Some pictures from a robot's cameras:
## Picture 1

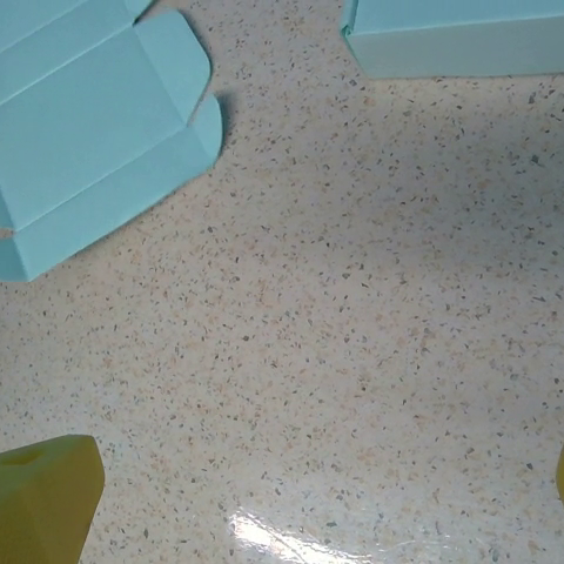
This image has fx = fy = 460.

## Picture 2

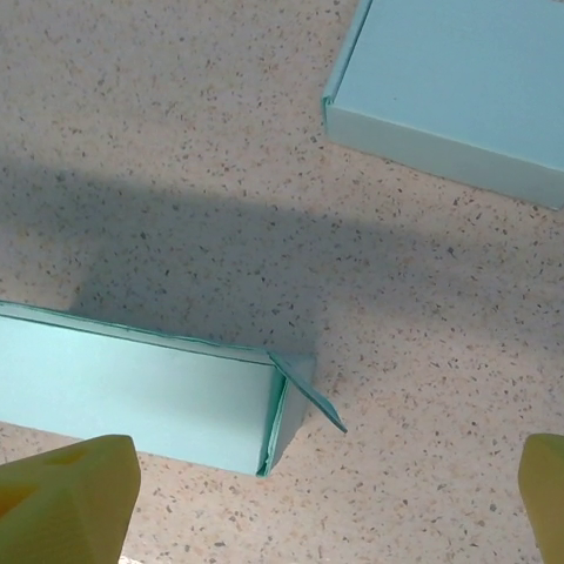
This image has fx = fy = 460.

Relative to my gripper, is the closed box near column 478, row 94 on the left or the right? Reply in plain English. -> That's right.
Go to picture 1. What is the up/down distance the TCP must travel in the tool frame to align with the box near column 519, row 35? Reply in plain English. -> Shift 83 millimetres up to line up.
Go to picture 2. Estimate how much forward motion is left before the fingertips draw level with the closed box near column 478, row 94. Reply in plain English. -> 204 millimetres.
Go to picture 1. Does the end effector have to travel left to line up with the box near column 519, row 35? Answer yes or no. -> no
